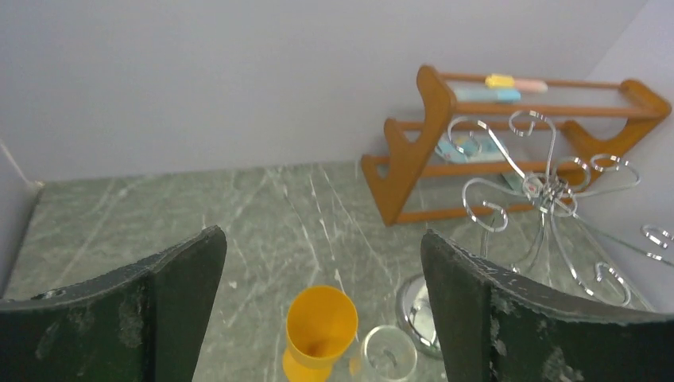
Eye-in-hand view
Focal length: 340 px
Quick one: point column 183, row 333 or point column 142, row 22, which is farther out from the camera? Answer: Between point column 142, row 22 and point column 183, row 333, the more distant from the lens is point column 142, row 22.
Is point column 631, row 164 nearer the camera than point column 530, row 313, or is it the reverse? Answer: Of point column 631, row 164 and point column 530, row 313, the shallower in depth is point column 530, row 313.
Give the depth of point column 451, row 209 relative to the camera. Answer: From the lens, point column 451, row 209 is about 74.6 centimeters away.
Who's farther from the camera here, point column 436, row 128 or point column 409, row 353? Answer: Of the pair point column 436, row 128 and point column 409, row 353, the one farther out is point column 436, row 128.
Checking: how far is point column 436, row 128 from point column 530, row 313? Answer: distance from point column 436, row 128 to point column 530, row 313 is roughly 48.0 centimeters
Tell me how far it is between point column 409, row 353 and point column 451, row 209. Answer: Straight-line distance, point column 409, row 353 to point column 451, row 209: 43.7 centimeters.
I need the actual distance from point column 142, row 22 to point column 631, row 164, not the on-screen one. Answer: As the crow flies, point column 142, row 22 to point column 631, row 164 is 95.6 centimeters.
